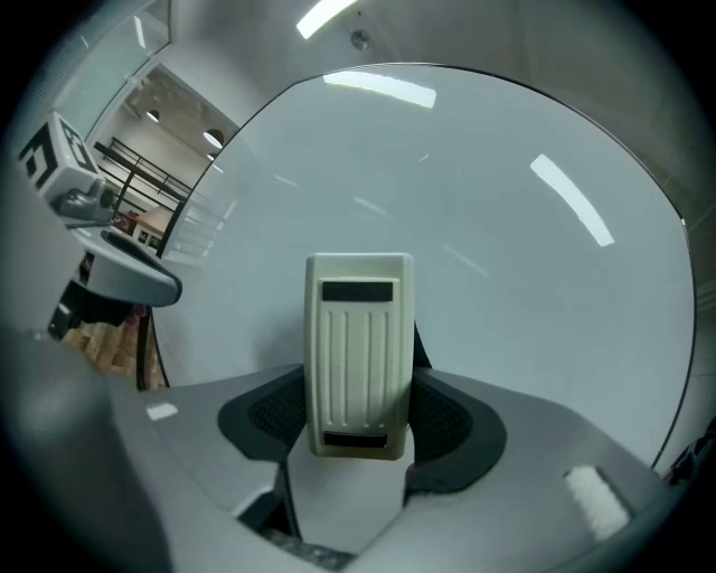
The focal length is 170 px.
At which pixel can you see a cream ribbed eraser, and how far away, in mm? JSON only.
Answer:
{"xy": [358, 353], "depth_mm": 74}

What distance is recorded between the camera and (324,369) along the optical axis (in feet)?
0.243

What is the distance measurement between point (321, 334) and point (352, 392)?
32mm

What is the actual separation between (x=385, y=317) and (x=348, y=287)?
0.86 inches

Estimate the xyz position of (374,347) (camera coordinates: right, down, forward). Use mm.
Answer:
(7, 29, 74)

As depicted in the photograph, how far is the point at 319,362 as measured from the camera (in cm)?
7.4

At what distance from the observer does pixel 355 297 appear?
78 millimetres

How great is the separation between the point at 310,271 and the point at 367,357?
48mm

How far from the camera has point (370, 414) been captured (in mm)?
70

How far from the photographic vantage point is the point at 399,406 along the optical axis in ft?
0.231

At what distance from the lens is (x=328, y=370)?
0.074m

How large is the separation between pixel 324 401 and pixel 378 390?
0.027 meters

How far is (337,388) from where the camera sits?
0.239ft

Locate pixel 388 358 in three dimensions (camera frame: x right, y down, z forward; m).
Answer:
(0.013, 0.034, 0.072)

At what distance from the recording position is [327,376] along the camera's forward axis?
7.4 cm
